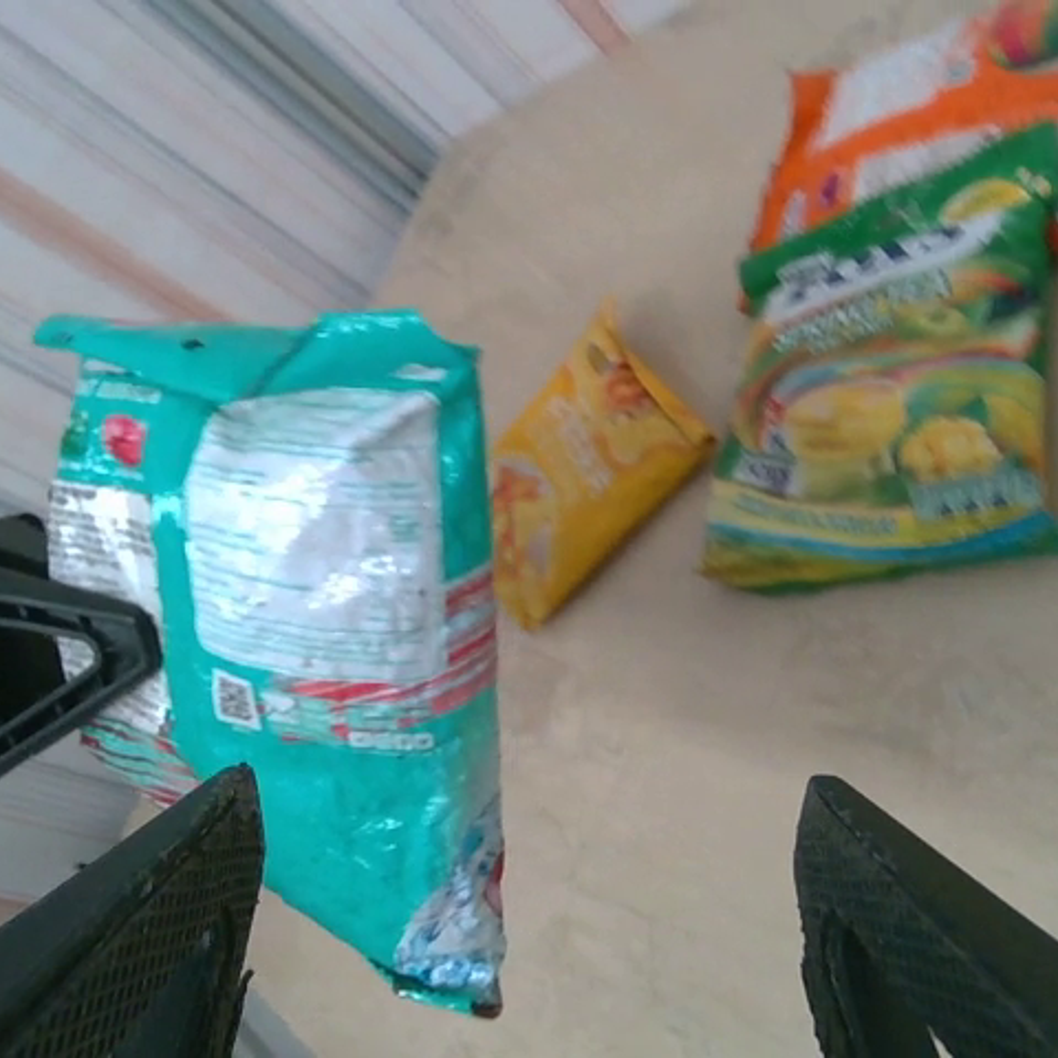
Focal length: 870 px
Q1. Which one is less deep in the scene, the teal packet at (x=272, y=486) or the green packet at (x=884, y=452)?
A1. the teal packet

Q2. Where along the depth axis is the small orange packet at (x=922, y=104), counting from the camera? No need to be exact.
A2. approx. 358mm

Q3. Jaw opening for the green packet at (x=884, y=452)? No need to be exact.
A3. approx. 114mm

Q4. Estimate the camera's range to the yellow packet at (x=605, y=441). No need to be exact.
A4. approx. 427mm

